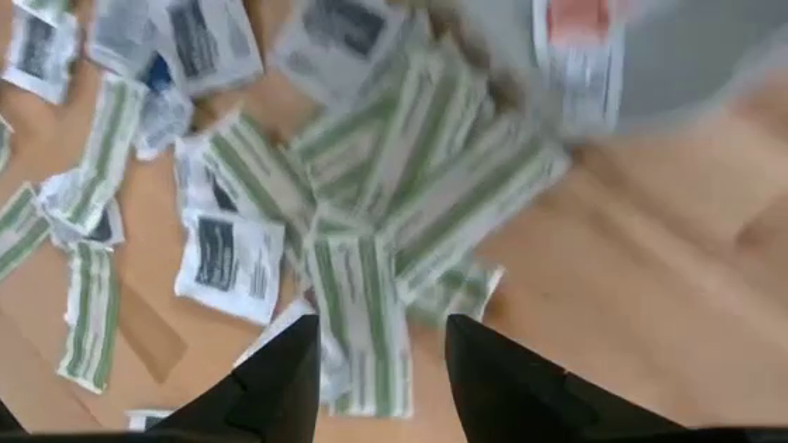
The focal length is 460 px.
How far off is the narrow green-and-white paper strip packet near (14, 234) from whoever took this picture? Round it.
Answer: I'd estimate 28 centimetres.
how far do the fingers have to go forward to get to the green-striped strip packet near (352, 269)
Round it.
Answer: 9 centimetres along the approach axis.
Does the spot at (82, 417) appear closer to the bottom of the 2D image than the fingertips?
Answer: Yes.
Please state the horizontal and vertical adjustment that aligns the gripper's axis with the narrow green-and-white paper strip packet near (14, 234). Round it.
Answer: Go 22 centimetres to the left and 3 centimetres down.
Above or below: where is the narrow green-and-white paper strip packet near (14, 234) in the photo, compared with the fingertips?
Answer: The narrow green-and-white paper strip packet near (14, 234) appears above the fingertips in the photo.
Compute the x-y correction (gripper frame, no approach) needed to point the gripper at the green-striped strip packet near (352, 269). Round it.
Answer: In gripper coordinates, pointing the fingers straight at the green-striped strip packet near (352, 269) calls for a shift of 1 centimetre to the left and 2 centimetres down.
